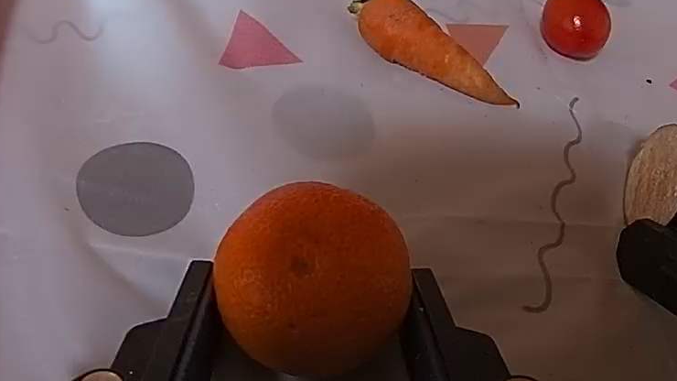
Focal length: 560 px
In a depth image where larger numbers mean farther from the camera, which would have the smaller value, the round orange citrus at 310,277 or the red tomato at 574,17? -> the round orange citrus
If we want the round orange citrus and the red tomato at 574,17 less likely to touch, which way should the round orange citrus be nudged sideways in the picture, left or right? -> left
To make the red tomato at 574,17 as far from the camera as the round orange citrus, which way would the red tomato at 574,17 need to move, away from the camera or toward the camera? -> toward the camera
Tap the red tomato at 574,17 on its side nearest the round orange citrus. Does it scoot left or right as the camera sees it? -> right
